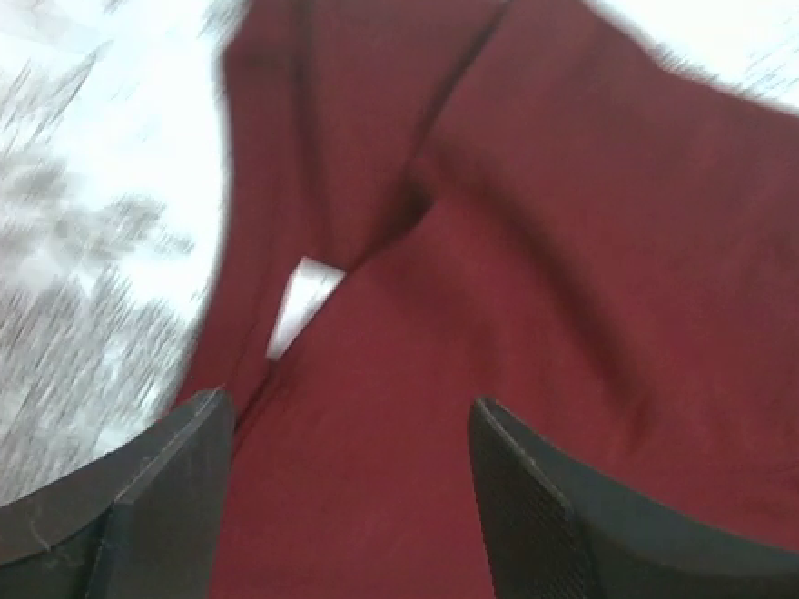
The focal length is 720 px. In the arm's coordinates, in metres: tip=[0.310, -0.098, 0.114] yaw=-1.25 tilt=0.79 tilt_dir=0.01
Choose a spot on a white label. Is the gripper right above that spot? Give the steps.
White label: at (315, 280)
Where the gripper would land: (264, 339)
Offset right in the picture: about 0.017 m
Offset up in the picture: about 0.020 m
Picture right, in the arm's axes = (cos(yaw), sin(yaw)) = (cos(-1.25), sin(-1.25)) = (0.315, -0.949)
Picture up, in the arm's axes = (-sin(yaw), cos(yaw)) = (0.949, 0.315)
Move = offset right * picture right + offset up * picture up = 0.017 * (0.315, -0.949) + 0.020 * (0.949, 0.315) = (0.024, -0.010) m
New position = tip + move = (0.310, -0.098) + (0.024, -0.010) = (0.334, -0.108) m
Distance to move = sqrt(0.024^2 + (-0.010)^2) = 0.026 m
Lined up (within 0.02 m)? 0.026 >= 0.02, so no
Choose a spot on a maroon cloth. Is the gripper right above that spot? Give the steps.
Maroon cloth: at (689, 280)
Where the gripper would land: (264, 339)
Offset right in the picture: about 0.160 m
Offset up in the picture: about 0.018 m
Picture right, in the arm's axes = (cos(yaw), sin(yaw)) = (cos(-1.25), sin(-1.25)) = (0.315, -0.949)
Picture up, in the arm's axes = (-sin(yaw), cos(yaw)) = (0.949, 0.315)
Move = offset right * picture right + offset up * picture up = 0.160 * (0.315, -0.949) + 0.018 * (0.949, 0.315) = (0.067, -0.146) m
New position = tip + move = (0.310, -0.098) + (0.067, -0.146) = (0.377, -0.244) m
Distance to move = sqrt(0.067^2 + (-0.146)^2) = 0.161 m
Lined up (within 0.02 m)? 0.161 >= 0.02, so no
